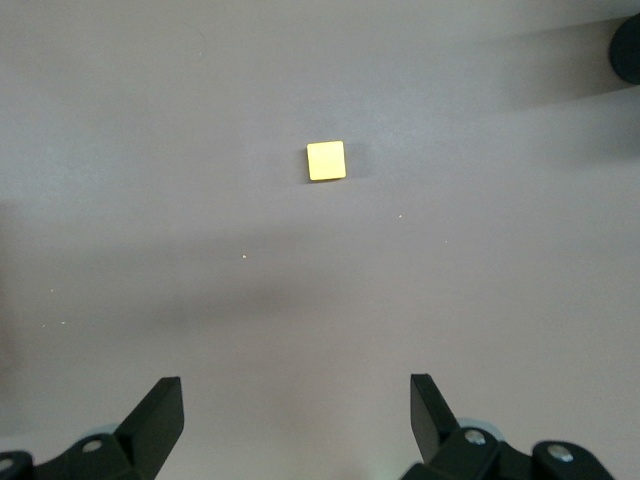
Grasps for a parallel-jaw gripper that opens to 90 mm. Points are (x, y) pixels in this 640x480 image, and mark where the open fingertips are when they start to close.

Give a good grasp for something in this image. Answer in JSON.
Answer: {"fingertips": [[302, 163], [350, 159]]}

